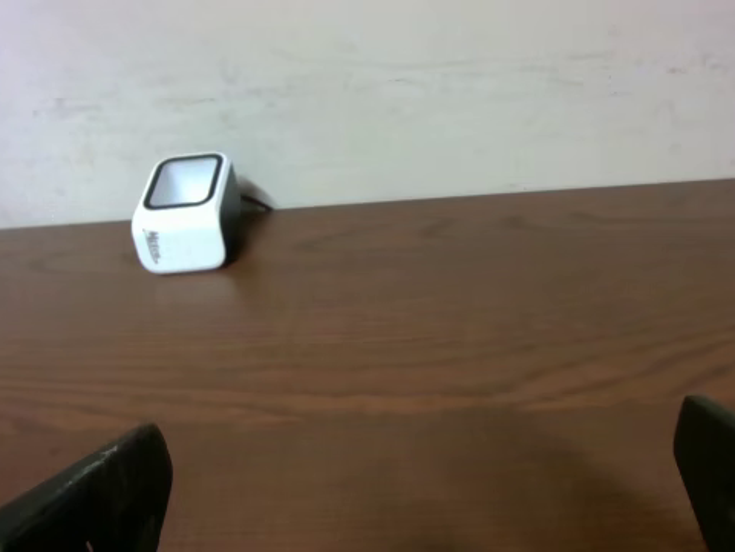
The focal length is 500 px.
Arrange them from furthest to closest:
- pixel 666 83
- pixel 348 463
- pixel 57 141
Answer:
pixel 57 141 → pixel 666 83 → pixel 348 463

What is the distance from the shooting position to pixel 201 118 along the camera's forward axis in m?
0.57

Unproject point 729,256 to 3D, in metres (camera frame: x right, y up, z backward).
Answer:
(0.336, 0.018, -0.431)

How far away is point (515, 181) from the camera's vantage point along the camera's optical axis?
58.3 centimetres

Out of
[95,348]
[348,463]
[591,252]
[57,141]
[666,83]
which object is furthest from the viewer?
[57,141]

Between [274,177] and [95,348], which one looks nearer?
[95,348]

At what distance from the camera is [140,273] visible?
0.54 metres

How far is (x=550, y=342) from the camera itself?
0.36 metres

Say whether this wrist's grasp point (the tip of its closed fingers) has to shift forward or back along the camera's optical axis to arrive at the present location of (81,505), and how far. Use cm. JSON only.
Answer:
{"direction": "back", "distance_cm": 2.3}

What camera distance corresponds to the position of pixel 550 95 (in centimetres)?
52.6

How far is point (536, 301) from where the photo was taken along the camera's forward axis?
410mm

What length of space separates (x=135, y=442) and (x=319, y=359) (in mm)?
296

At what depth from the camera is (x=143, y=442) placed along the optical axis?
8.8 cm

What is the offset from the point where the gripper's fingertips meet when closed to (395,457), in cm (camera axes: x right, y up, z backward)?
(1.0, -7.4, -20.1)

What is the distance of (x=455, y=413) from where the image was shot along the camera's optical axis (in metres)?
0.32

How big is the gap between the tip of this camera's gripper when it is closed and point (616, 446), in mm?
242

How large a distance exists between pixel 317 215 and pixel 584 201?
31.6 cm

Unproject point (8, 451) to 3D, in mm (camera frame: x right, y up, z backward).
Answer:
(-234, -115, -343)

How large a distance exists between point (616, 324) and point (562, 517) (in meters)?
0.18

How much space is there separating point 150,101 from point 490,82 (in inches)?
14.79

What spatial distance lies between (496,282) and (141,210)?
0.34 metres

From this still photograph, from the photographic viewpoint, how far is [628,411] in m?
0.30

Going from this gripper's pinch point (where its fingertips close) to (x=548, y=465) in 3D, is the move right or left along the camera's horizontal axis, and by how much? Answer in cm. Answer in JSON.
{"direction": "right", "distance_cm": 9.7}

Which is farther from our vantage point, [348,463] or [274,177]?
[274,177]

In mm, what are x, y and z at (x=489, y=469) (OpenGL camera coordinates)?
(70, -111, -280)

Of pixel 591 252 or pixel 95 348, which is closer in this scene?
pixel 95 348

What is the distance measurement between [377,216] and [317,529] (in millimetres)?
381
